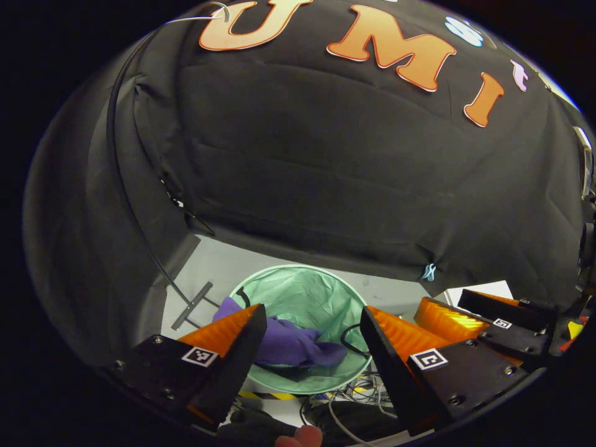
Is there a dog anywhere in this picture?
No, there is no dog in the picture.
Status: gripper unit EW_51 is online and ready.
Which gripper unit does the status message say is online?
EW_51
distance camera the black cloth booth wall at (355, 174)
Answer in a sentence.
The camera is 60.5 centimetres from the black cloth booth wall at (355, 174).
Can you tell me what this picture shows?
A fisheye view shows a gripper with orange fingers over a round light green container with purple cloth inside, in front of a black fabric backdrop with large orange letters.
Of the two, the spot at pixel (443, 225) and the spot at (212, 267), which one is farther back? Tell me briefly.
It's the spot at (212, 267).
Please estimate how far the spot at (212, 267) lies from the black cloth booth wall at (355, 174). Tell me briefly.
It comes to 82.0 centimetres.
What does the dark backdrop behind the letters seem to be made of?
It seems to be made of black fabric.
